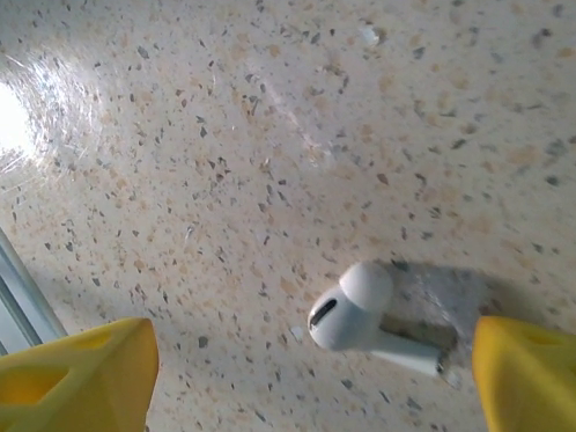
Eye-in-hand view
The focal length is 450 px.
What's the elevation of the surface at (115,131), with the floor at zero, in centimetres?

0 centimetres

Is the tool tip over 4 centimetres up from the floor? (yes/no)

no

